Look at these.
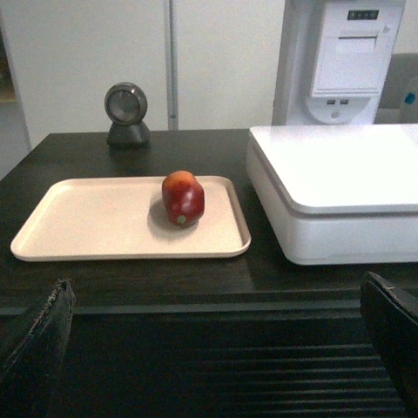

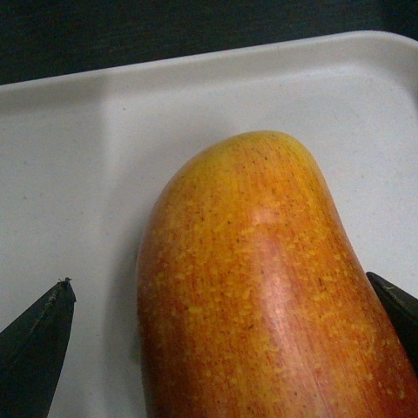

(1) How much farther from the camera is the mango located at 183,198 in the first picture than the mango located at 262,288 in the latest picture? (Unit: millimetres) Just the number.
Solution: 395
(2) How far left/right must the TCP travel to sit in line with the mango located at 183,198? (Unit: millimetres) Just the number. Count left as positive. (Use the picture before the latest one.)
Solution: 8
